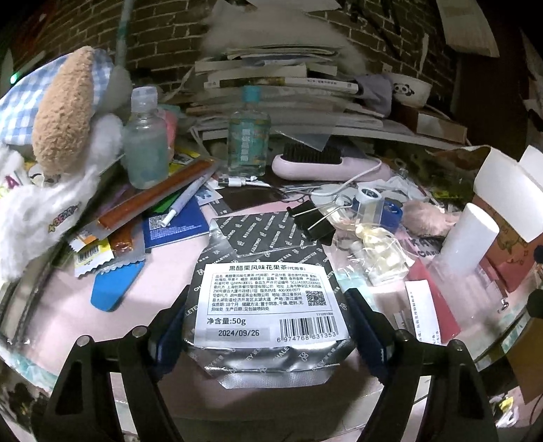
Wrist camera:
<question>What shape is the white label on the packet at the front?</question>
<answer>Rectangular</answer>
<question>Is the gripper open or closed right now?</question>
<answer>Open, around the packet</answer>
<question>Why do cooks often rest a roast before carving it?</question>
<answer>Resting lets the juices settle back into the meat, so less runs out when it is cut.</answer>
<question>So how far away from us is the foil tea pouch at column 269, row 295 in this picture?</question>
<answer>About 3.9 inches</answer>
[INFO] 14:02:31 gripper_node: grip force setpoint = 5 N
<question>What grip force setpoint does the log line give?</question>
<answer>The grip force setpoint is 5 N.</answer>
<question>How far into the scene is pixel column 209, row 275, counting from the camera?</question>
<answer>About 4.3 inches</answer>
<question>hey which is further back, pixel column 362, row 233 or pixel column 296, row 285</question>
<answer>Pixel column 362, row 233</answer>
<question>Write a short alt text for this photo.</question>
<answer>A black-fingered gripper reaches around a labelled packet on a cluttered table in front of a dark brick wall.</answer>
<question>Quick one: depth of pixel column 175, row 318?</question>
<answer>About 3.1 inches</answer>
